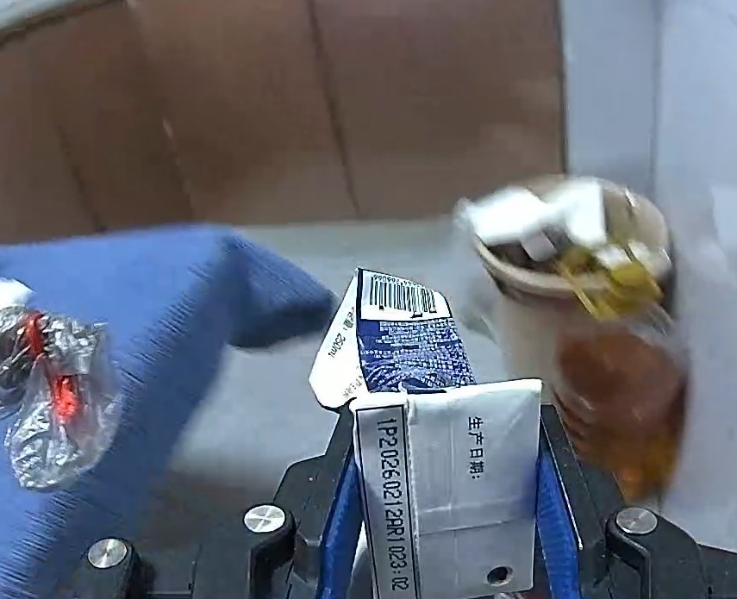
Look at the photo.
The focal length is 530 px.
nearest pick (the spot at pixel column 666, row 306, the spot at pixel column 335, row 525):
the spot at pixel column 335, row 525
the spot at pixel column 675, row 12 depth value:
48.6 centimetres
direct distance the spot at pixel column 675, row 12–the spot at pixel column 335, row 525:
66.1 centimetres
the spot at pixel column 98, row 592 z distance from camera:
6.0 centimetres
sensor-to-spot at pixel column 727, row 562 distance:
6.2 centimetres
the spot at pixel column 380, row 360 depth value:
11.6 centimetres
